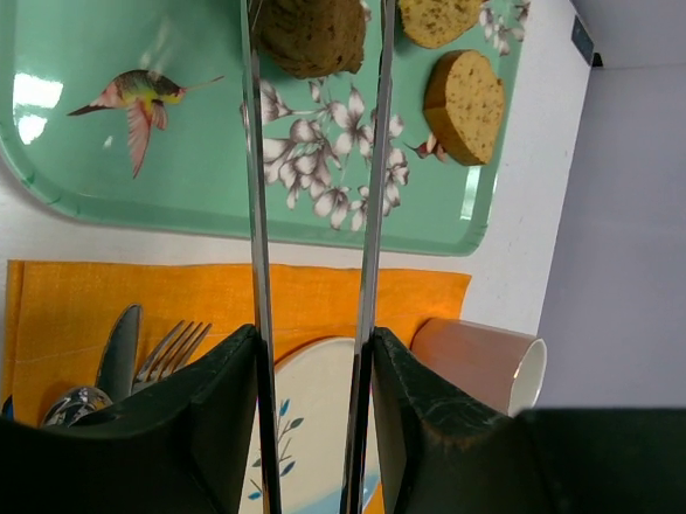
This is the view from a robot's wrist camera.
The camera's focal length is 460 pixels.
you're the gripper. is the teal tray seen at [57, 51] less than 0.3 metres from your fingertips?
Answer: Yes.
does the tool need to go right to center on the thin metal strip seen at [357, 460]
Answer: Yes.
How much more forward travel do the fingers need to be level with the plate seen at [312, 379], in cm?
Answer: Approx. 8.3 centimetres.
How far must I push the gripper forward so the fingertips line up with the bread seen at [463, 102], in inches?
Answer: Roughly 11.5 inches ahead of the tips.
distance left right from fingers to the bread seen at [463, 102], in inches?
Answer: Close to 4.6 inches right.
